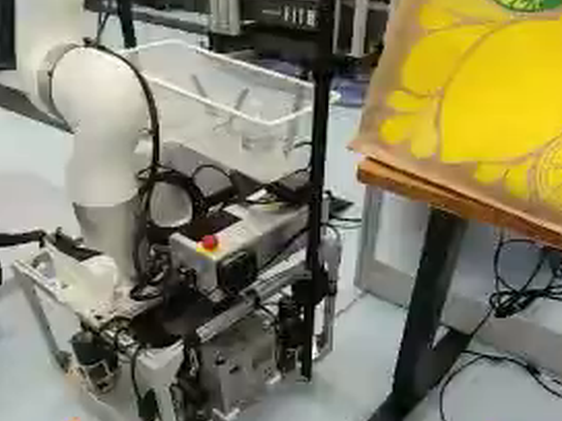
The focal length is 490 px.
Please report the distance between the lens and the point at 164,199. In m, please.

1.07 m.

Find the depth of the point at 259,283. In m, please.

1.00 m.

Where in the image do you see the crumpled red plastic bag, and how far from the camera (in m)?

Crumpled red plastic bag not visible.

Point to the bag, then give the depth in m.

542,50, 0.65 m

